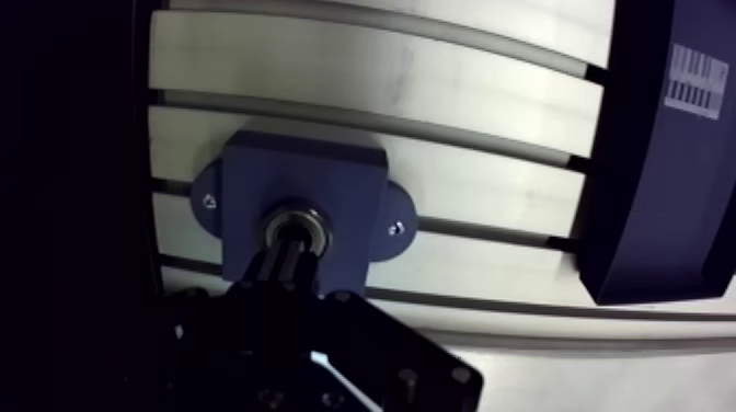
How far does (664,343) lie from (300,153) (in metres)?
0.321

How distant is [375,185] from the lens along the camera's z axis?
187 mm

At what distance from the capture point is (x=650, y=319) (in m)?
0.263

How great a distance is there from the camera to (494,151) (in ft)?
0.692

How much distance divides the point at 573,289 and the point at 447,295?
0.277ft

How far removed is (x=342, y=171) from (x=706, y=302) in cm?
31.8

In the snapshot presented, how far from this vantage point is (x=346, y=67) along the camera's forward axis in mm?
186

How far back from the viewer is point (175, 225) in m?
0.224

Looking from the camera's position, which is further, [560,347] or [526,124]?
[560,347]

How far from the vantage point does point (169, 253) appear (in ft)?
0.763

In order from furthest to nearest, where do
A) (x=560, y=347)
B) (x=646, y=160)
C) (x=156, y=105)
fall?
(x=560, y=347) → (x=156, y=105) → (x=646, y=160)

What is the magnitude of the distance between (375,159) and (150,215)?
0.134 m

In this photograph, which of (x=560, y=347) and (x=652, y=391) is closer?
(x=560, y=347)

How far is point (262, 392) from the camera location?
0.086 meters

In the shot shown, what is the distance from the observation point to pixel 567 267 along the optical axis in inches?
9.33

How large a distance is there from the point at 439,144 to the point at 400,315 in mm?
110

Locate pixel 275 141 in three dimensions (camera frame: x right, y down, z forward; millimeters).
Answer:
(-41, -35, 191)

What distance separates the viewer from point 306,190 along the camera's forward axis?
0.188 m

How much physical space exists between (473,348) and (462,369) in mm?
174

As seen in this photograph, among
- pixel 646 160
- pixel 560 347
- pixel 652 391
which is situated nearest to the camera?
pixel 646 160

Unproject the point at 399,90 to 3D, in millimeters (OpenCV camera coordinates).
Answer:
(17, -60, 191)

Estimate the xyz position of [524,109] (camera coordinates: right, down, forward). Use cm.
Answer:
(8.0, -5.4, 19.4)

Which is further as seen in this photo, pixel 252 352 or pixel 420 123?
pixel 420 123
